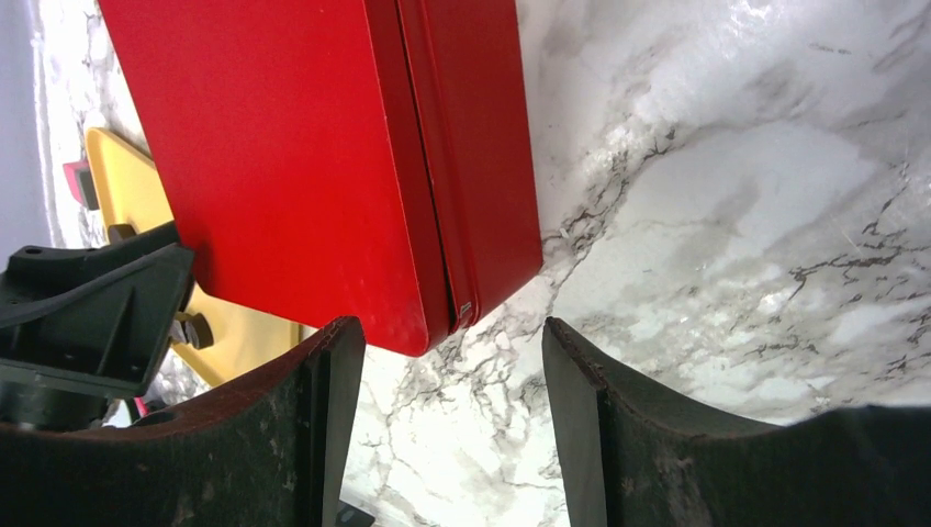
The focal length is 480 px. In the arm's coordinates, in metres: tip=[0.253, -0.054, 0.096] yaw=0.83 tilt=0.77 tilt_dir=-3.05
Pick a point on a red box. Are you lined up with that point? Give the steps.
Red box: at (331, 109)
Spot straight below the gripper: (569, 247)
Error right in the picture ~ -0.056 m
Error up in the picture ~ 0.063 m
Picture right, in the arm's axes = (cos(yaw), sin(yaw)) = (cos(0.83), sin(0.83)) = (0.675, 0.738)
Picture up, in the arm's axes = (-sin(yaw), cos(yaw)) = (-0.738, 0.675)
Move = error right * picture right + error up * picture up = -0.056 * (0.675, 0.738) + 0.063 * (-0.738, 0.675) = (-0.084, 0.001) m
New position = tip + move = (0.253, -0.054) + (-0.084, 0.001) = (0.169, -0.053) m
Length of the move = sqrt((-0.084)**2 + 0.001**2) = 0.084 m
Lined up (within 0.02 m)? 0.084 >= 0.02, so no
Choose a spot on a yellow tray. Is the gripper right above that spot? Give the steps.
Yellow tray: at (254, 335)
Spot straight below the gripper: (569, 247)
Error right in the picture ~ -0.286 m
Error up in the picture ~ -0.138 m
Picture right, in the arm's axes = (cos(yaw), sin(yaw)) = (cos(0.83), sin(0.83)) = (0.675, 0.738)
Picture up, in the arm's axes = (-sin(yaw), cos(yaw)) = (-0.738, 0.675)
Move = error right * picture right + error up * picture up = -0.286 * (0.675, 0.738) + (-0.138) * (-0.738, 0.675) = (-0.091, -0.304) m
New position = tip + move = (0.253, -0.054) + (-0.091, -0.304) = (0.162, -0.358) m
Length of the move = sqrt((-0.091)**2 + (-0.304)**2) = 0.317 m
Lined up (within 0.02 m)? 0.317 >= 0.02, so no
